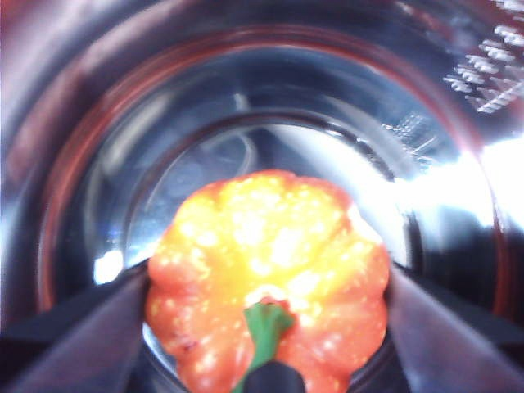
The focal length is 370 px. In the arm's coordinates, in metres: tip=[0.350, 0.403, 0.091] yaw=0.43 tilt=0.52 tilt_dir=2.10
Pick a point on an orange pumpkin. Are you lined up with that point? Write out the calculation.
Orange pumpkin: at (271, 237)
Spot straight below the gripper: (268, 266)
Offset right in the image ≈ 0.002 m
Offset up in the image ≈ 0.010 m
Image right, in the arm's axes = (cos(yaw), sin(yaw)) = (cos(0.43), sin(0.43)) = (0.909, 0.417)
Image up, in the arm's axes = (-sin(yaw), cos(yaw)) = (-0.417, 0.909)
Move = offset right · image right + offset up · image up = 0.002 · (0.909, 0.417) + 0.010 · (-0.417, 0.909) = (-0.002, 0.010) m
Goal = tip + move = (0.350, 0.403) + (-0.002, 0.010) = (0.348, 0.413) m
Length of the move = √((-0.002)² + 0.010²) = 0.010 m
Lined up (within 0.02 m)? 0.010 < 0.02, so yes
